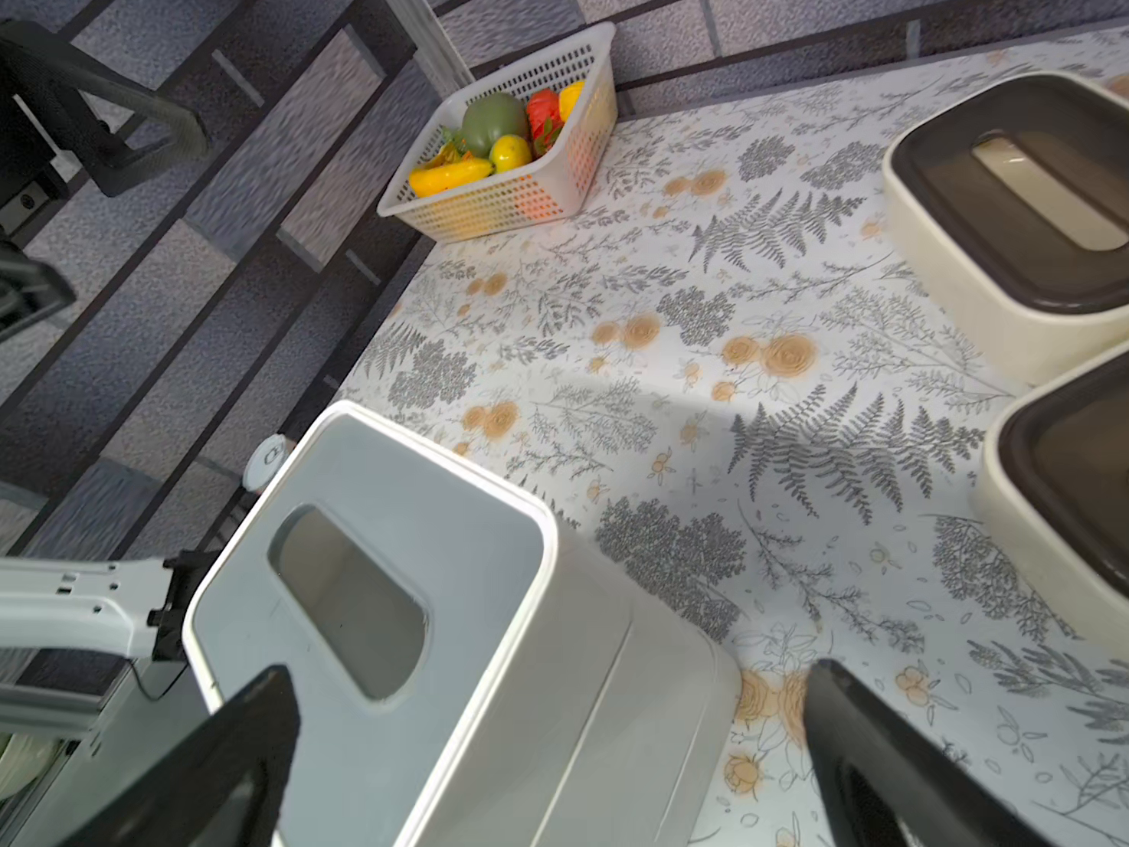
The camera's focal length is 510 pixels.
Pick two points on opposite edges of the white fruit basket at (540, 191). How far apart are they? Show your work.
True span: about 37.4 cm
Edges: (379, 215), (616, 105)
Apparent span = sqrt((616 - 379)^2 + (215 - 105)^2) = 261 px
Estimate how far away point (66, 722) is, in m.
0.670
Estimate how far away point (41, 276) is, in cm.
17.2
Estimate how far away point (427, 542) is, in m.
0.189
